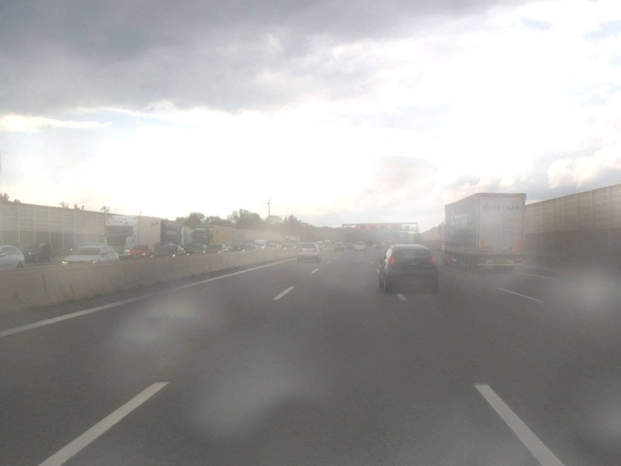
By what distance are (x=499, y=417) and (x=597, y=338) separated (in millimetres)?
5877

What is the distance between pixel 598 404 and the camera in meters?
6.87

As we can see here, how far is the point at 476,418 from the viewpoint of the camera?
21.0ft

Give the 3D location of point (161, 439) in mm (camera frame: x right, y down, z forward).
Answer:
(-1160, 1536, 5841)

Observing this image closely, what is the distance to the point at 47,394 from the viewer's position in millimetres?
7606

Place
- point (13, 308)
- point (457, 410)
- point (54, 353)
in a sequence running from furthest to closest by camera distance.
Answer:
point (13, 308), point (54, 353), point (457, 410)

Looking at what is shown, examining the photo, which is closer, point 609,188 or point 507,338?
point 507,338

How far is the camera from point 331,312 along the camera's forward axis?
639 inches

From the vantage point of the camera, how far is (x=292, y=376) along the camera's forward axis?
8.47 metres

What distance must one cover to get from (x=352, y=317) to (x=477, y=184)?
76.1 ft

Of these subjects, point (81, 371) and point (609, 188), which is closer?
point (81, 371)

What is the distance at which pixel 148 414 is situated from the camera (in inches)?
265

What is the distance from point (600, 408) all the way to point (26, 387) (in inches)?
230

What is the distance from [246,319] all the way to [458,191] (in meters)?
24.6

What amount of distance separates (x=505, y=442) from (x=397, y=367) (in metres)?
3.48

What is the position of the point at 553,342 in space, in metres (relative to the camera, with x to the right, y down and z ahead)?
(3.74, 1.62, 11.10)

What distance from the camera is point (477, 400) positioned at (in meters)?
7.16

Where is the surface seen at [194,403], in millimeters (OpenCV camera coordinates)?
(-1115, 1560, 7176)

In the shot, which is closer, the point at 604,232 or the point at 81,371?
the point at 81,371

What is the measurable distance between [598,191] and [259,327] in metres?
49.7

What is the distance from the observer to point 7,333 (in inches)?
498

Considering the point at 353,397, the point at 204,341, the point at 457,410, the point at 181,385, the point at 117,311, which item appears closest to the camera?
the point at 457,410

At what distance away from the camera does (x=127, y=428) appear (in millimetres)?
6325
